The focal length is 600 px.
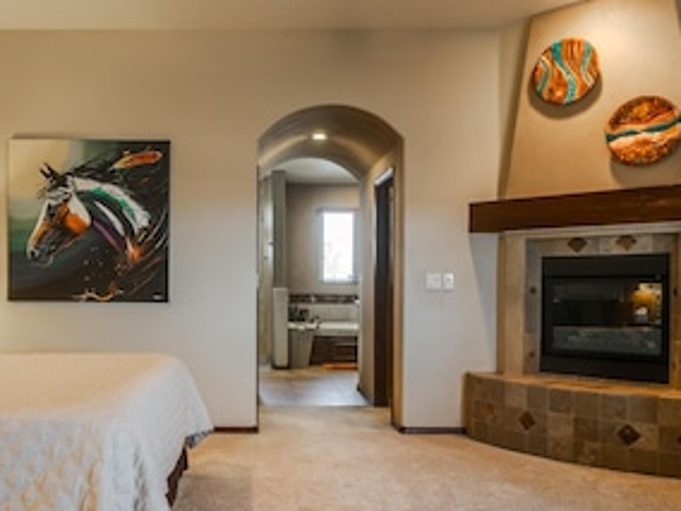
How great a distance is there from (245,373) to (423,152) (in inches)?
83.0

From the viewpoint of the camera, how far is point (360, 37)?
4.69 m

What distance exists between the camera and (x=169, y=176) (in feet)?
14.3

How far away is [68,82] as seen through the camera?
4.31 meters

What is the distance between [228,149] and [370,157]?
179 cm

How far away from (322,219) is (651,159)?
19.6 feet

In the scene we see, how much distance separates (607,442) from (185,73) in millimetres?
3754

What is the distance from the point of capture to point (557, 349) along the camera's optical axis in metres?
4.48

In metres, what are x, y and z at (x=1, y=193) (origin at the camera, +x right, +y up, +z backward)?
(-2.54, 0.46, -4.17)

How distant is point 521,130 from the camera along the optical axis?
459cm

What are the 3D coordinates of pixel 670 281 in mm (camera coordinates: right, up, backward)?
(2010, -190, -4186)

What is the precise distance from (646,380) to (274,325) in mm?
4995

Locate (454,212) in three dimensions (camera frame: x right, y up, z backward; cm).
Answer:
(79, 30, -471)

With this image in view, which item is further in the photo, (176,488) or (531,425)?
(531,425)

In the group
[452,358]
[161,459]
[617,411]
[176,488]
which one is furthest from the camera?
[452,358]

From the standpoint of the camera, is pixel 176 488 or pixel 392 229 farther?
pixel 392 229

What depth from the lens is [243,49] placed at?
454 cm

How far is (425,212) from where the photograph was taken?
4.68 meters

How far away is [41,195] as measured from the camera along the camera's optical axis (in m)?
4.18

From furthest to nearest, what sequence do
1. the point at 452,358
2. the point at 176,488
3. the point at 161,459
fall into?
the point at 452,358 > the point at 176,488 > the point at 161,459

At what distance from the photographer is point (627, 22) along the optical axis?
14.2ft

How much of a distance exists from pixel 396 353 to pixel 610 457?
155cm
